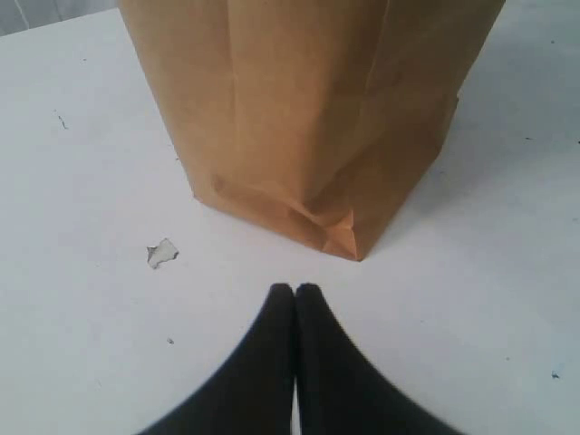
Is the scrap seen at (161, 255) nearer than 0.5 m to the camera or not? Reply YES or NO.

YES.

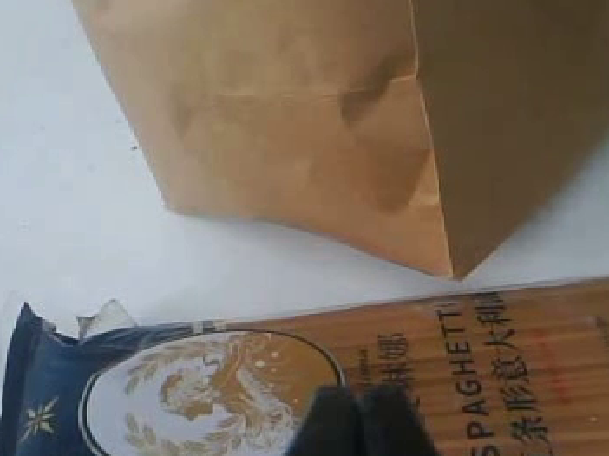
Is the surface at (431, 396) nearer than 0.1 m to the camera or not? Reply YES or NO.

NO.

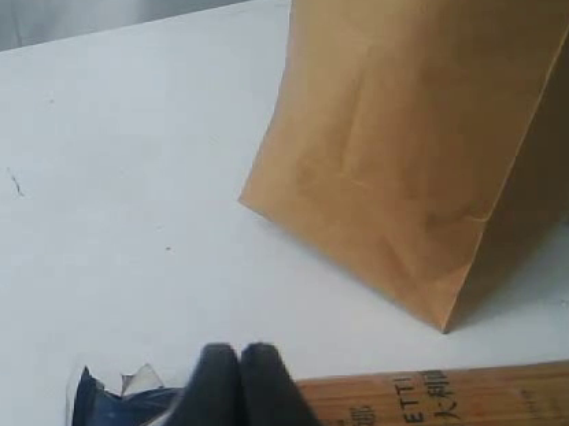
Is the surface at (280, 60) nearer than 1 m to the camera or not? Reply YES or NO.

YES.

